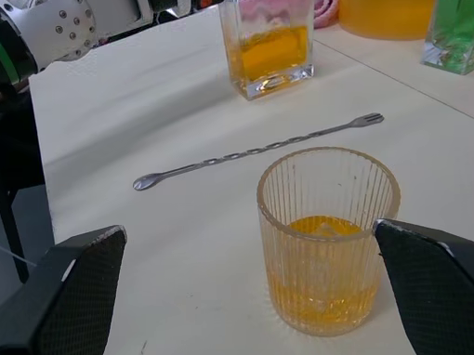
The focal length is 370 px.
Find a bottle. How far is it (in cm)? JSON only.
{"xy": [266, 19], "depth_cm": 37.6}
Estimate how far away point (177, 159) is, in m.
0.37
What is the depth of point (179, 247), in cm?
28.5
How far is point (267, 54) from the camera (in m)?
0.40
